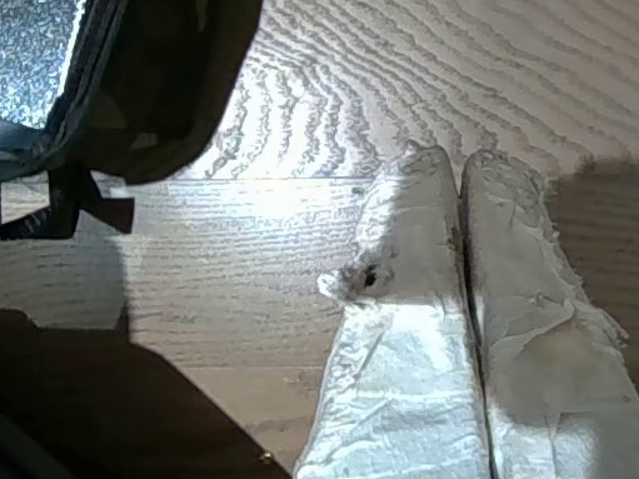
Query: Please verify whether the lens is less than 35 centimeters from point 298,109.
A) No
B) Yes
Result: A)
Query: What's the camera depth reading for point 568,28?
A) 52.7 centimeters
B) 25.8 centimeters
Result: A)
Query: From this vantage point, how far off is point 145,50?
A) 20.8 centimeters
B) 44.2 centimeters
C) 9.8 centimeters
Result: B)
